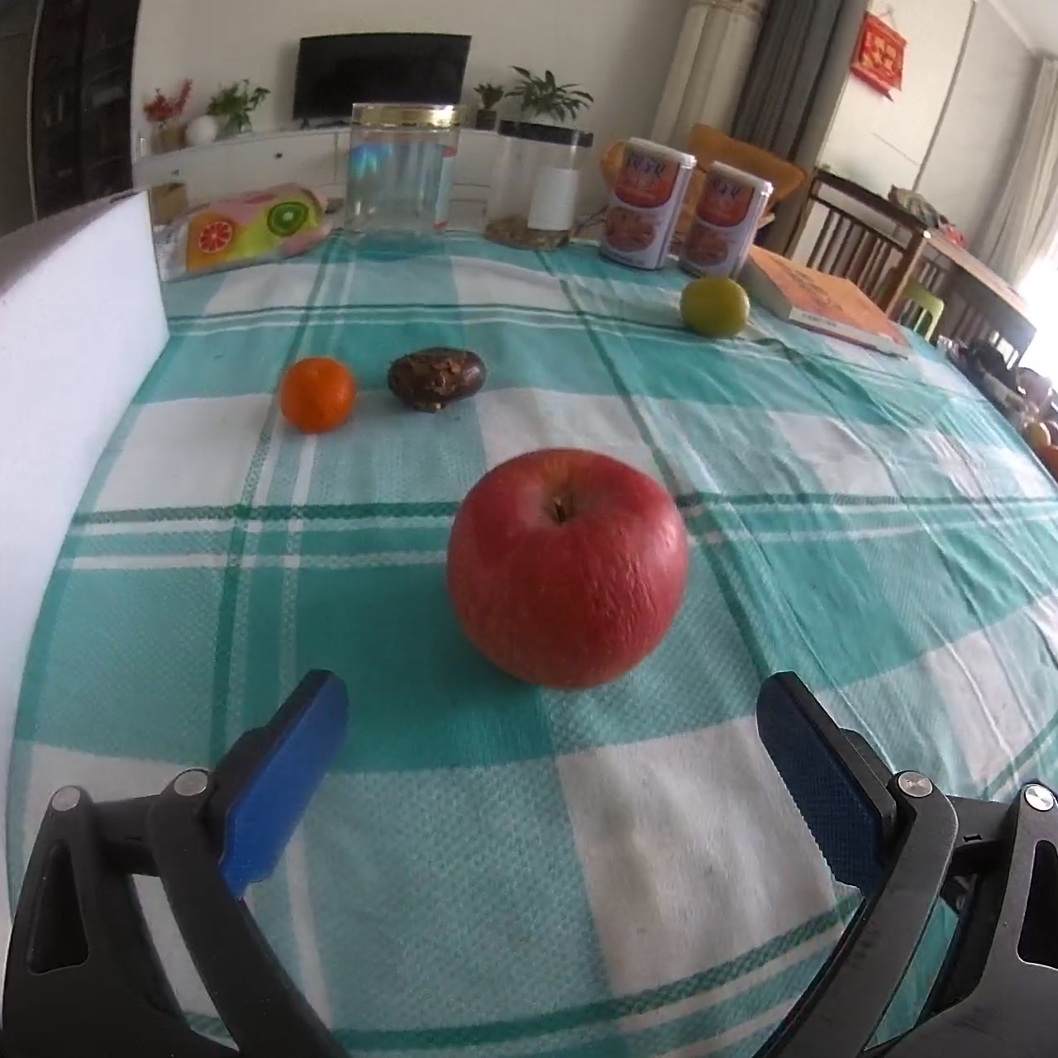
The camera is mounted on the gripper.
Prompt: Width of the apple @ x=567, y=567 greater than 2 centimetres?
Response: yes

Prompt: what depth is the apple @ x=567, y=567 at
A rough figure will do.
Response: 12 centimetres

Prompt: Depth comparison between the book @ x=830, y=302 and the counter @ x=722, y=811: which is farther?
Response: the book

